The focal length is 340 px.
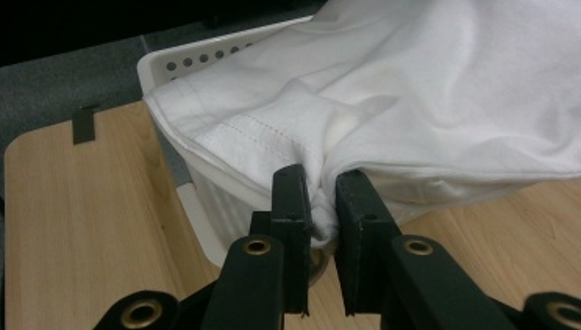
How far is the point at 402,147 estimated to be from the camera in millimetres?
119

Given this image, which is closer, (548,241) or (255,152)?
(255,152)

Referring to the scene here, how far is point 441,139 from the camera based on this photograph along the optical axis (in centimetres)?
13.2

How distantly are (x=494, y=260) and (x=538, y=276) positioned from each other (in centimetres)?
3.3

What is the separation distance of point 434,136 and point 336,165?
5.0 cm

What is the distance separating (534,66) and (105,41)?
1515mm

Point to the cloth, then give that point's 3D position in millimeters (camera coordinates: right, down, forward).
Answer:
[441,83], at (67, -36, 152)

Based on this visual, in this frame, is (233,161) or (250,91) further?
(250,91)

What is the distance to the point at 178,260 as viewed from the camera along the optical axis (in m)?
0.262

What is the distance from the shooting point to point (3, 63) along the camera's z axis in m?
1.240

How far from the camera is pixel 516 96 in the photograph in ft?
0.463

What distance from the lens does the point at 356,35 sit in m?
0.176

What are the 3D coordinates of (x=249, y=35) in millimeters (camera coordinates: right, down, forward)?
(-38, -120, 315)

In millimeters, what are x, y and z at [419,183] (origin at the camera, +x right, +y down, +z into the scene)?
(45, 7, 119)

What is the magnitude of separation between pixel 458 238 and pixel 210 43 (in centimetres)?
27.4

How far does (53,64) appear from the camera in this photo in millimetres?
1367

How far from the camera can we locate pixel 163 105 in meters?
0.152

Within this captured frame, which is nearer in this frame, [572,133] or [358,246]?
[358,246]

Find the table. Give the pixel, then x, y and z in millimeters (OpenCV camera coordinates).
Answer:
(74, 241), at (-174, 62, 268)

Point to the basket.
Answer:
(214, 57)
